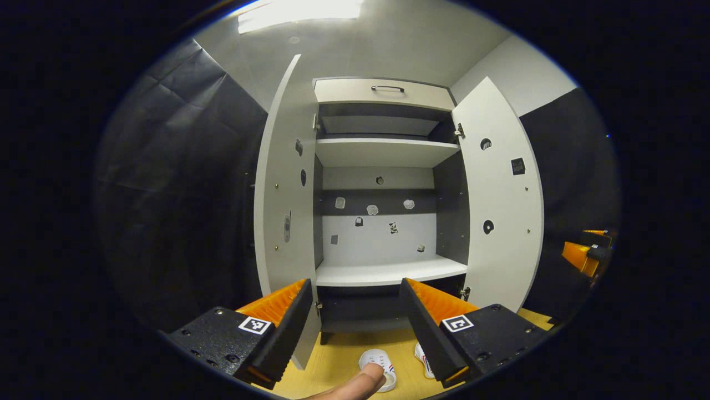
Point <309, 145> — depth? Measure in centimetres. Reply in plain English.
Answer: Along the camera's viewing axis, point <309, 145> is 40.4 cm out.
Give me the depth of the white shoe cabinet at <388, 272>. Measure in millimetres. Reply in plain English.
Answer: Measured from the camera, the white shoe cabinet at <388, 272> is 515 mm away.
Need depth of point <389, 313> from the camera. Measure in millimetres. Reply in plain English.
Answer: From the viewpoint of this photo, point <389, 313> is 495 mm away.
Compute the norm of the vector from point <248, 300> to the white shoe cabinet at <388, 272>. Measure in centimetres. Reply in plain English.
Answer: The real-world distance between point <248, 300> and the white shoe cabinet at <388, 272> is approximately 73.1 cm.
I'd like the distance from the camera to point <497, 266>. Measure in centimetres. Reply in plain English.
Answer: The distance from the camera to point <497, 266> is 29.2 cm.
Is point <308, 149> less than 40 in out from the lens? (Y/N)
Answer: Y
